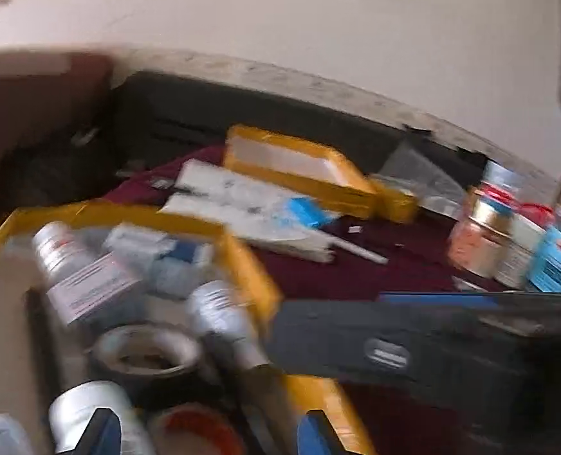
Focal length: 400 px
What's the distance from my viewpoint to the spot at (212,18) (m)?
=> 1.658 meters
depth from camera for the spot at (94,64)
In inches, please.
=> 60.2 inches
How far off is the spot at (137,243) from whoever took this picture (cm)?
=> 27.3 centimeters
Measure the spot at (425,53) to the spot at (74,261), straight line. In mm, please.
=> 1837 millimeters
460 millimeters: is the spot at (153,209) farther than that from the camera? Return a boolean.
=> false
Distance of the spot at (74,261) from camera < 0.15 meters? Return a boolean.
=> false
